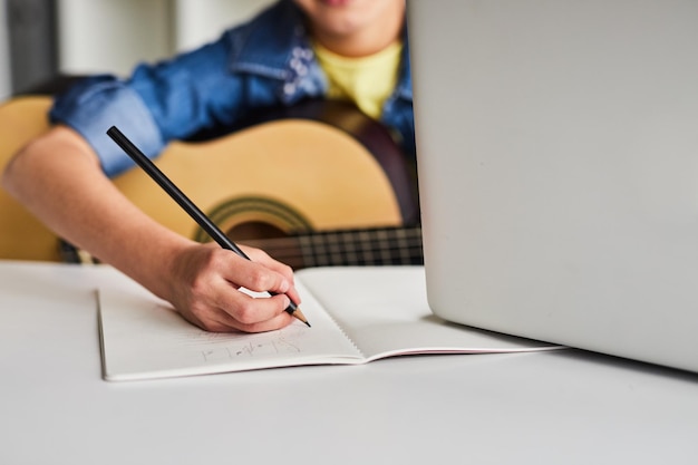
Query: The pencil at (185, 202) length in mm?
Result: 167 mm
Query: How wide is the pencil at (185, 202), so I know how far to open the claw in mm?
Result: 7 mm
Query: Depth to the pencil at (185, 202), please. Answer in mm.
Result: 799 mm
